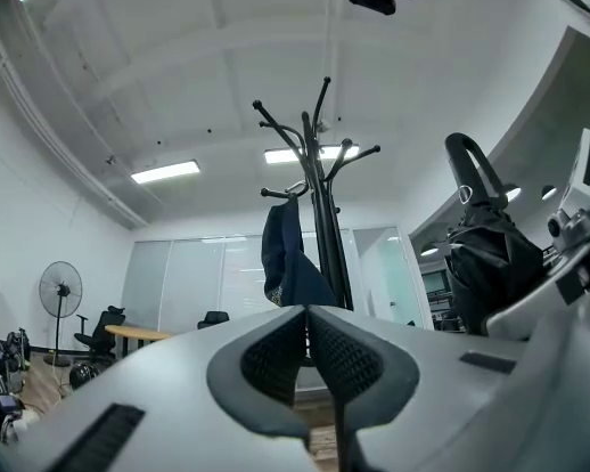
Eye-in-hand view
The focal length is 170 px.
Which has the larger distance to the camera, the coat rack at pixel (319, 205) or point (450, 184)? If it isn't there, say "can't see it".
Point (450, 184)

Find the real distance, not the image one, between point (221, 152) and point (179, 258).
Approximately 6.8 feet

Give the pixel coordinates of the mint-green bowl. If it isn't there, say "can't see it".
can't see it

